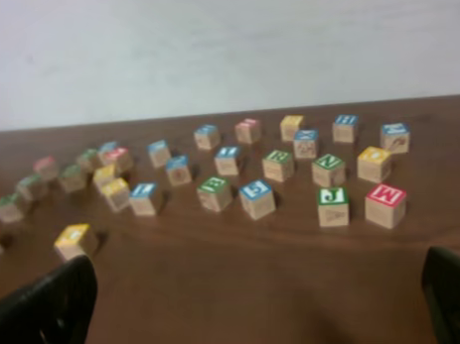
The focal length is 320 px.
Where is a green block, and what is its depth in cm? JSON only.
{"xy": [331, 195], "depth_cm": 33.9}
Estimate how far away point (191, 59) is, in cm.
60.9
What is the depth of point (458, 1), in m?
0.466
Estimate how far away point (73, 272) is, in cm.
8.4
